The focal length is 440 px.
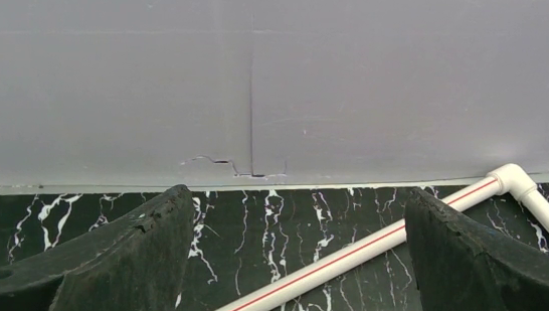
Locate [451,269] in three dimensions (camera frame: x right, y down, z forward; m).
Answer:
(0.042, 0.027, 0.101)

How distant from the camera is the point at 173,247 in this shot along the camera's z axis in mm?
131

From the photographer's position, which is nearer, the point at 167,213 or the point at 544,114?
the point at 167,213

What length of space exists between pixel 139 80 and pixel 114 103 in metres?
0.05

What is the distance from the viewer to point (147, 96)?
471mm

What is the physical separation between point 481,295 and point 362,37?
1.190ft

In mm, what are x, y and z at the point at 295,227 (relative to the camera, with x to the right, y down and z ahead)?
(27, 90, 548)

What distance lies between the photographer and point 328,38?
1.366 feet

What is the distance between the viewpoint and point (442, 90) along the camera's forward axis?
47.4 centimetres

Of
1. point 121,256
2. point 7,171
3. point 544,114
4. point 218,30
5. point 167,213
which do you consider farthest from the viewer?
point 7,171

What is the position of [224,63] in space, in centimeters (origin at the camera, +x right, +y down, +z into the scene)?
(-4.9, -9.2, 43.9)

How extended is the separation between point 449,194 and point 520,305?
1.784ft

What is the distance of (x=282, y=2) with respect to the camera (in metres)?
0.38

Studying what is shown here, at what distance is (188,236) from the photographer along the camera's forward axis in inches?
5.77

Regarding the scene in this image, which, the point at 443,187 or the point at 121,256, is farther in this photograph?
the point at 443,187

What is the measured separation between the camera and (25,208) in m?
0.56

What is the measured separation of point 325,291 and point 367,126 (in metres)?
0.20

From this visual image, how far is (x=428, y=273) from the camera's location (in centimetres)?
12.0

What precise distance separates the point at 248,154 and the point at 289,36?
0.18 metres

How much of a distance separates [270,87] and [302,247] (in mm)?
200

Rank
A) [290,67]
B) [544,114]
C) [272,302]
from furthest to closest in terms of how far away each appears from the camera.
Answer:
[544,114]
[272,302]
[290,67]

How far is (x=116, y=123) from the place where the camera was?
1.646ft

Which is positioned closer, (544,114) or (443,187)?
(544,114)
